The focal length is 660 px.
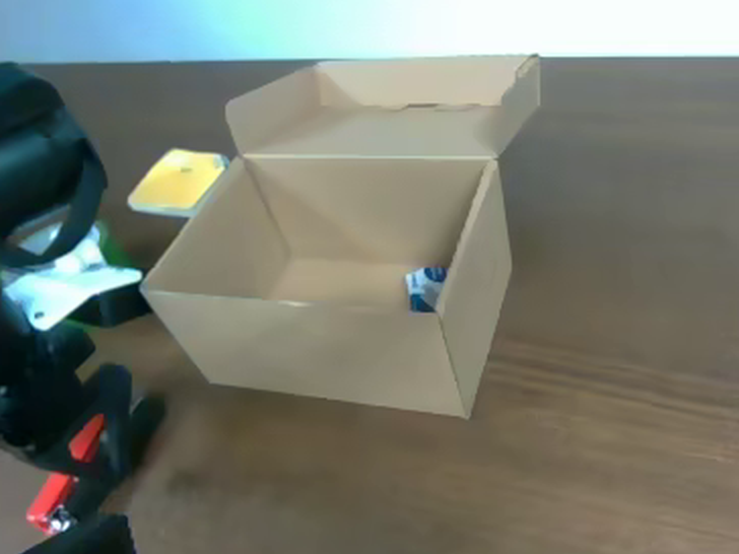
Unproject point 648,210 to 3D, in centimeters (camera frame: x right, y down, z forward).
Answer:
(21.7, -5.2, 49.2)

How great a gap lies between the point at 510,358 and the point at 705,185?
22.3 cm

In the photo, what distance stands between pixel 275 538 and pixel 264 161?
0.857 feet

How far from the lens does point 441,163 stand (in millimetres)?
436

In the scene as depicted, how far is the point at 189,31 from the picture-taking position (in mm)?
893

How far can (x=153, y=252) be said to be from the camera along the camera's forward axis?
620 mm

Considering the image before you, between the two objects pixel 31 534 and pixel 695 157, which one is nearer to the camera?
pixel 31 534

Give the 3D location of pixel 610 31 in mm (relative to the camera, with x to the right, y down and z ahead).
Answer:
(246, -251, 656)

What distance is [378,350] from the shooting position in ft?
1.238

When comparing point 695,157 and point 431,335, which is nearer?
point 431,335

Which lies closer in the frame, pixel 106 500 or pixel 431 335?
pixel 431 335

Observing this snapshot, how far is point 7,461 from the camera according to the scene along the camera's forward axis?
0.486 meters

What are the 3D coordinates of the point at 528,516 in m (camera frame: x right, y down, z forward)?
(0.088, 0.132, 0.350)

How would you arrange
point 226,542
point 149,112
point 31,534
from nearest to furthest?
point 226,542
point 31,534
point 149,112

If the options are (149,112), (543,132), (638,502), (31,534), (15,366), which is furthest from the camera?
(149,112)

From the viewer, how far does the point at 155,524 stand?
0.415 metres

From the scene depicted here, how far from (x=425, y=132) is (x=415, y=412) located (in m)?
0.207

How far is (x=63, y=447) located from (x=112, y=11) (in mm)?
706

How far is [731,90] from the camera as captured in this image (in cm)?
57.3

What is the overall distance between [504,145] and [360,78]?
0.175 metres

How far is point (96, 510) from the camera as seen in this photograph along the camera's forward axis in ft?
1.422

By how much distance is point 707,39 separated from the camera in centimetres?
61.8

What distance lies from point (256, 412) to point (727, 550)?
11.79 inches
